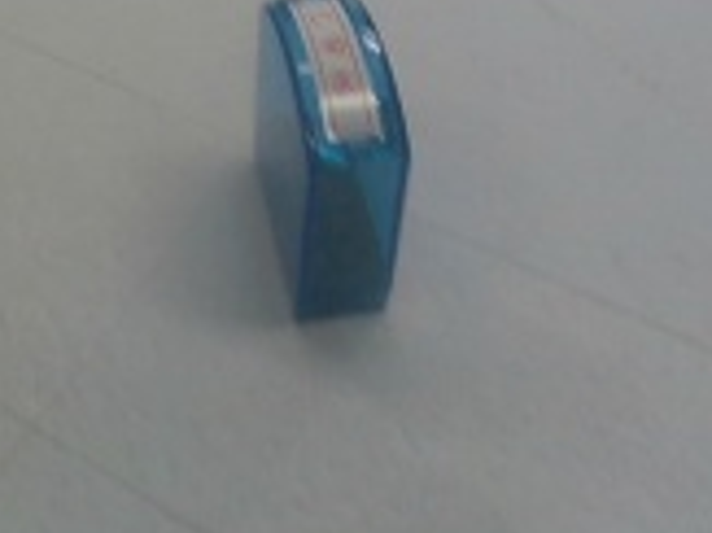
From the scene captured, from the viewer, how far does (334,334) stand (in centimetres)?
21.6

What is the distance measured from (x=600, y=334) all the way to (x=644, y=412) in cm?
1.9

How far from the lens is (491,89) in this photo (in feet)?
0.854

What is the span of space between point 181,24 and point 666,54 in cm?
13.1

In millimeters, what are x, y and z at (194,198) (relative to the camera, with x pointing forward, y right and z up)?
(232, -40, 17)

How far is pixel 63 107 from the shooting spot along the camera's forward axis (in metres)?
0.245

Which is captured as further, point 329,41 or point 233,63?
point 233,63

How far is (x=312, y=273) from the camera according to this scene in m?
0.202

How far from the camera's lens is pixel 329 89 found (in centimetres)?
18.3

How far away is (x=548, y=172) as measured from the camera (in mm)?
246

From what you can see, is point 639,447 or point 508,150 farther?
point 508,150

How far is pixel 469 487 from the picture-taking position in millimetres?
199

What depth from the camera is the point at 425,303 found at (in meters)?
0.222

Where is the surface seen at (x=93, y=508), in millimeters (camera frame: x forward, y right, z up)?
(188, -53, -50)

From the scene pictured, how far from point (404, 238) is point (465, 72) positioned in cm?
5.8

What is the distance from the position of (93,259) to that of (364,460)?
0.078 metres

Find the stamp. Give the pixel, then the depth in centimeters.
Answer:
(338, 146), 17.9 centimeters

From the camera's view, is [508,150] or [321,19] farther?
[508,150]
